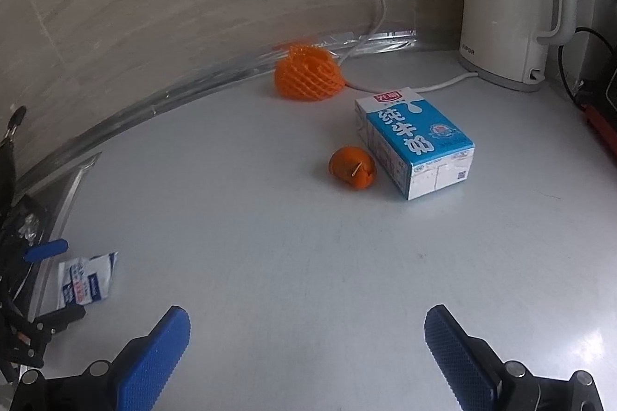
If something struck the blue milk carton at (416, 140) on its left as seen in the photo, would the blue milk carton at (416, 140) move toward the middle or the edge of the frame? The edge
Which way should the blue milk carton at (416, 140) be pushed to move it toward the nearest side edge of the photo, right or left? Right
